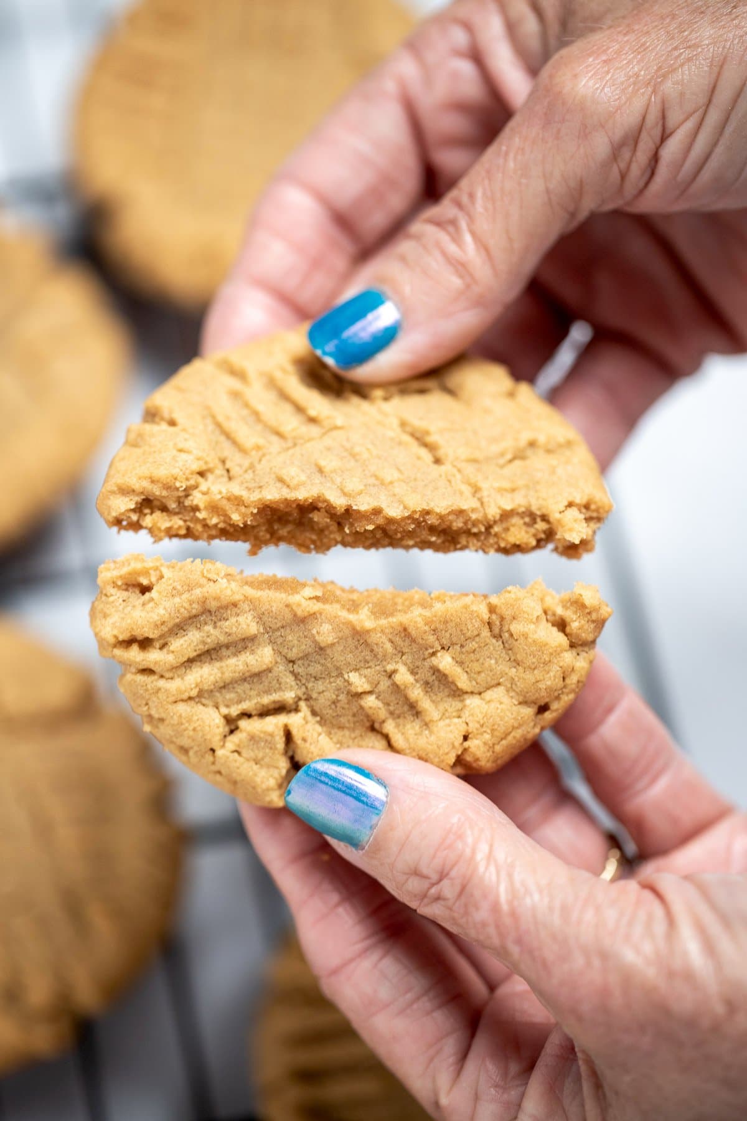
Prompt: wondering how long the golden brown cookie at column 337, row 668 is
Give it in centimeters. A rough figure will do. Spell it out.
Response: Seven centimetres.

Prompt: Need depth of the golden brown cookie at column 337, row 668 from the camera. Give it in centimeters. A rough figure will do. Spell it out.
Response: Twenty-one centimetres.

